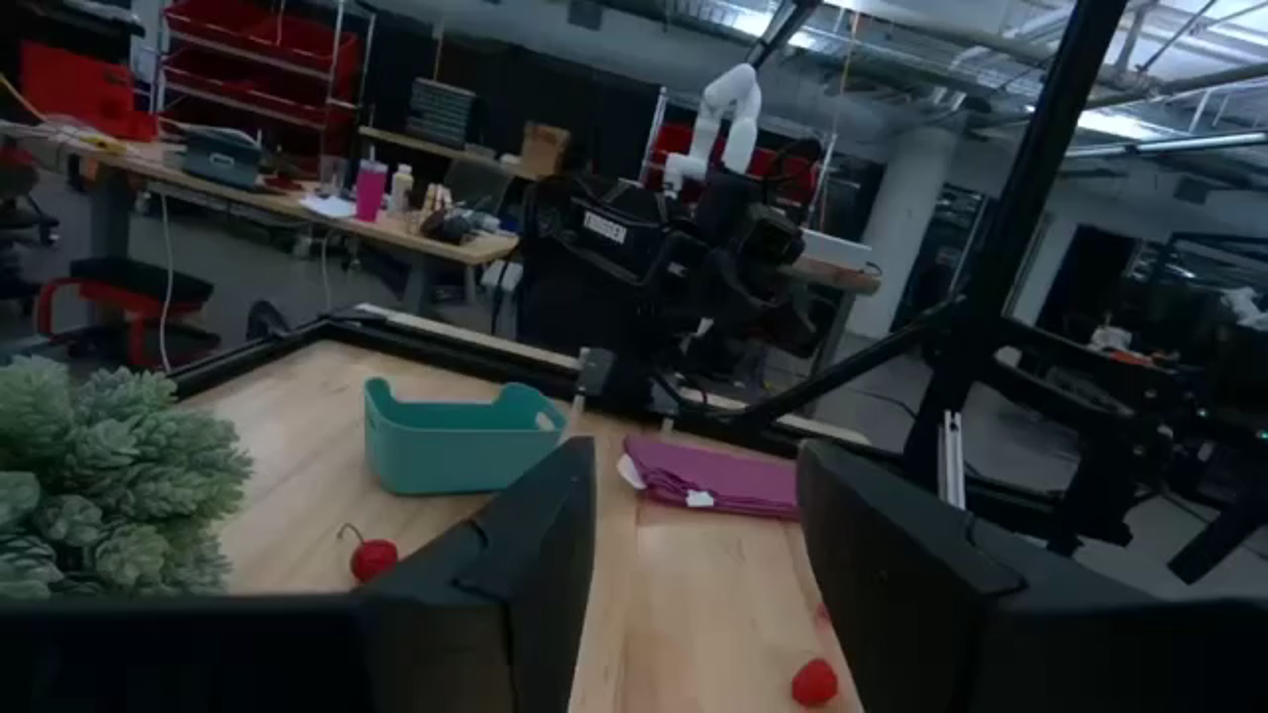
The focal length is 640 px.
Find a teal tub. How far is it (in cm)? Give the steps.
Pixel: (442, 446)
Endpoints: (365, 436), (559, 436)
Size in the image = 559 - 365 = 194 px
True size ~ 14.3 cm
Distance from the camera = focal length * true size / size in the image = 640 * 14.3 / 194 = 47.2 cm
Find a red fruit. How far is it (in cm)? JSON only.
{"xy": [817, 676], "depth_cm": 37.8}
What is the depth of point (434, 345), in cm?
79.3
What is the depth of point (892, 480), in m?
0.086
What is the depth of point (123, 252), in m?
2.467
